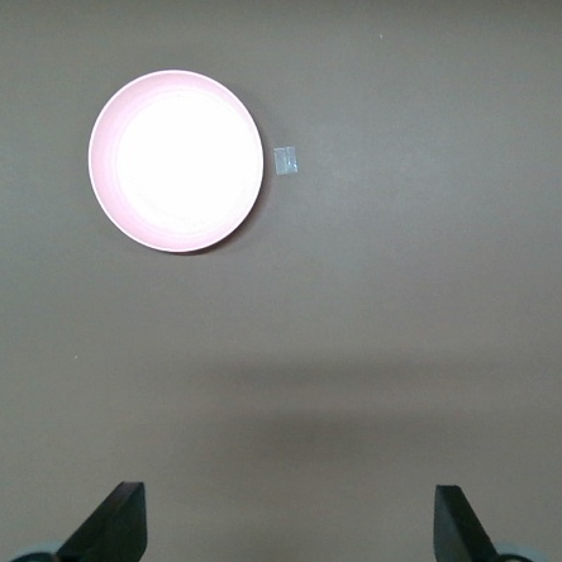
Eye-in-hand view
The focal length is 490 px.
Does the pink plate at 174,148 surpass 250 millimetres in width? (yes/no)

no

